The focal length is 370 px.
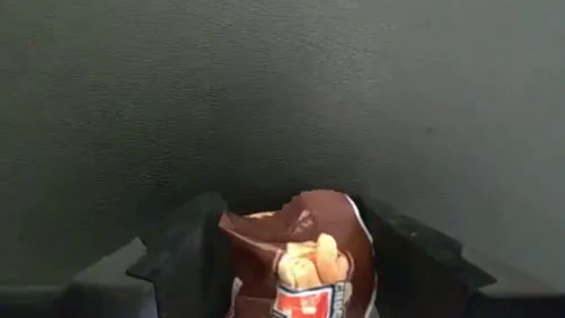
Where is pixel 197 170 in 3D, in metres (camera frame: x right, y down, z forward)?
(-0.022, 0.003, 0.092)

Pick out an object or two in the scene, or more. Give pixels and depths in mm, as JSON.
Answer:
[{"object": "maroon wrapper", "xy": [301, 265], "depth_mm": 73}]

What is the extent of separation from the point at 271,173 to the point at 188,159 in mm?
21

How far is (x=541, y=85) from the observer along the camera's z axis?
0.10 m

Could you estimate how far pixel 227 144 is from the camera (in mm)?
91

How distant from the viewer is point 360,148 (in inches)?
3.73

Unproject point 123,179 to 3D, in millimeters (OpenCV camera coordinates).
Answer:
(-41, 5, 91)

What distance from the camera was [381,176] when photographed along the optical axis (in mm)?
97

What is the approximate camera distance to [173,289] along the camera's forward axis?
65 mm

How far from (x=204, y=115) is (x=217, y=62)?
0.01 meters

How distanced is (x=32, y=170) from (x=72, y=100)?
0.071 ft

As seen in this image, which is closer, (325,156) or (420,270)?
(420,270)

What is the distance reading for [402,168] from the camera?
0.319ft

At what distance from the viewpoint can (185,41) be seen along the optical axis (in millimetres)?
84

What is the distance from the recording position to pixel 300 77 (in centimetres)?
8.9

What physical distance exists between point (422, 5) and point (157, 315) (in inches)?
3.42
